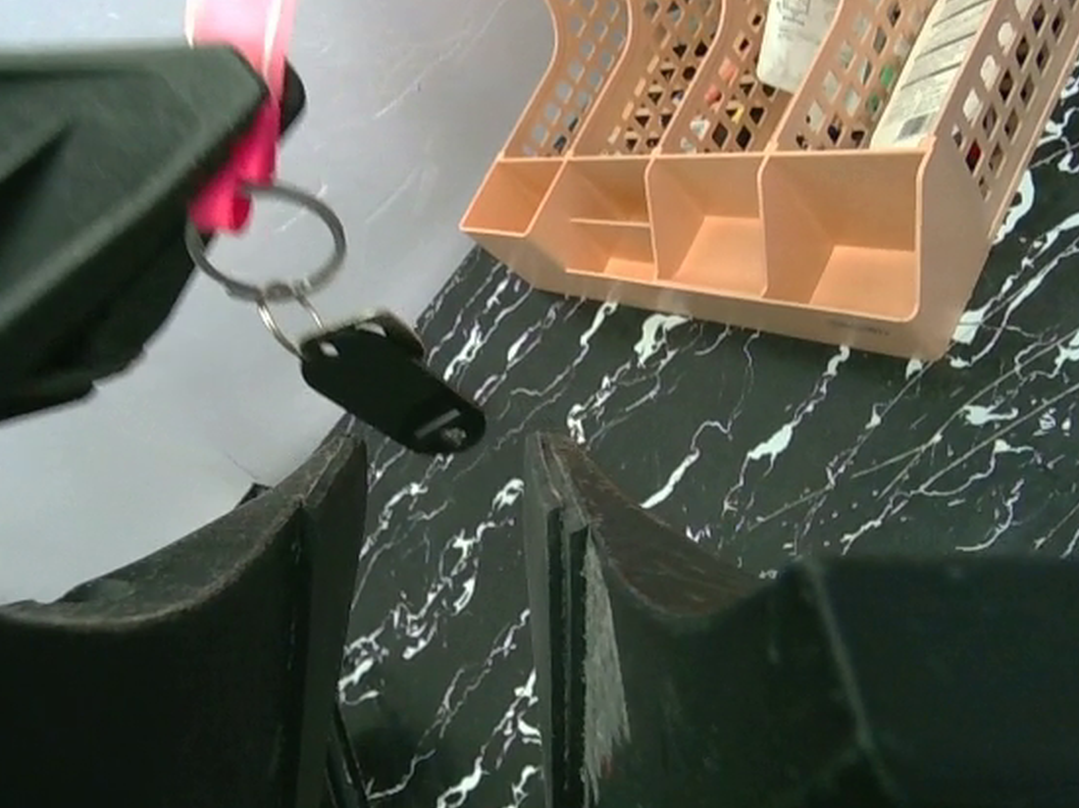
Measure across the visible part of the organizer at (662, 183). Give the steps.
Real size: about 33.4 cm
Opposite edges: (545, 74), (1045, 123)
Apparent size = sqrt((1045 - 545)^2 + (123 - 74)^2) = 502 px
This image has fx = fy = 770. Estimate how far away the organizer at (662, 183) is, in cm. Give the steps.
Distance = focal length * real size / apparent size = 770 * 33.4 / 502 = 51.2 cm
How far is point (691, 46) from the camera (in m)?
0.572
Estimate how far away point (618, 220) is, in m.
0.536
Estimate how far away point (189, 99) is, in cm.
12.9
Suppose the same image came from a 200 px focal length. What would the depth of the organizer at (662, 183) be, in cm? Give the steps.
Distance = focal length * real size / apparent size = 200 * 33.4 / 502 = 13.3 cm
